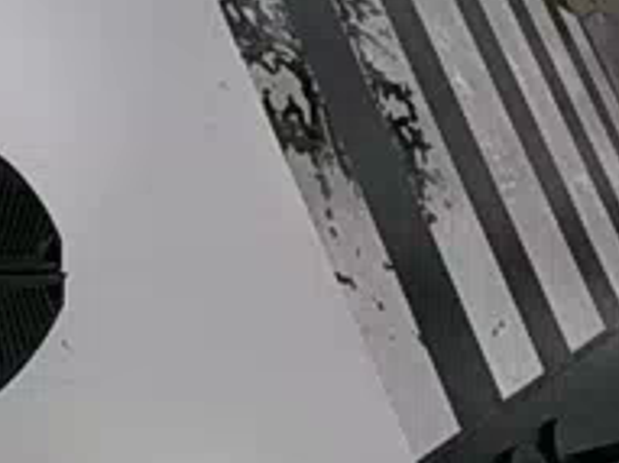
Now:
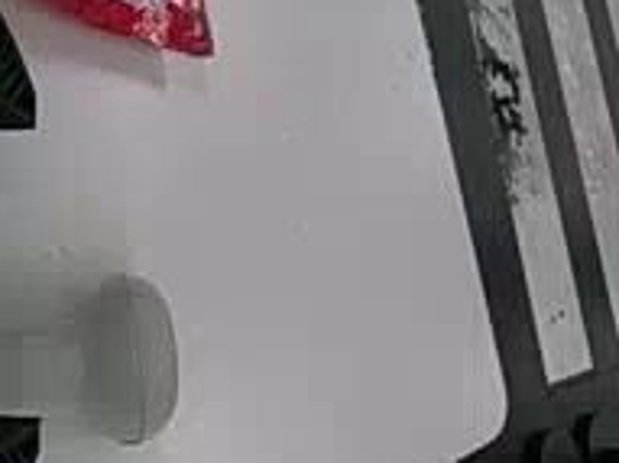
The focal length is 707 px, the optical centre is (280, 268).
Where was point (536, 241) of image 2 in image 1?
[461, 255]
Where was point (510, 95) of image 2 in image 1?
[406, 114]
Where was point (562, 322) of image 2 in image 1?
[504, 332]
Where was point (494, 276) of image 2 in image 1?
[425, 301]
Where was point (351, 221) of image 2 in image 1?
[157, 318]
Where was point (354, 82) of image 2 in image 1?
[141, 131]
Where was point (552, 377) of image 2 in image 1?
[506, 391]
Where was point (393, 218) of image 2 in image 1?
[224, 298]
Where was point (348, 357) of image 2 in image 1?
out of view
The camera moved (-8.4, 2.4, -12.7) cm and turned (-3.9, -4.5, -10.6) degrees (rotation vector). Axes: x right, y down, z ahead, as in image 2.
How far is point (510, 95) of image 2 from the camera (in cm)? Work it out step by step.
In image 1: (406, 114)
Lens distortion: small
Without the rotation = (406, 114) rotated by (3.9, 4.5, 10.6) degrees = (498, 92)
Parallax in x = 498 − 510 = -12 px
Pixels from centre = 498 − 280 = 218 px
Depth = (focal length × move right − pixels from centre × move ahead) / parallax = (707 × (-8.4) − 218 × (-12.7)) / (-12) = (-5938.8 − (-2768.6)) / (-12) = -3170.2 / (-12) = 264.2 cm
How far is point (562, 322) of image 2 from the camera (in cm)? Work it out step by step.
In image 1: (504, 332)
Lens distortion: small
Without the rotation = (504, 332) rotated by (3.9, 4.5, 10.6) degrees = (553, 331)
Parallax in x = 553 − 562 = -9 px, too small to triangulate
Depth ≈ 251.0 cm
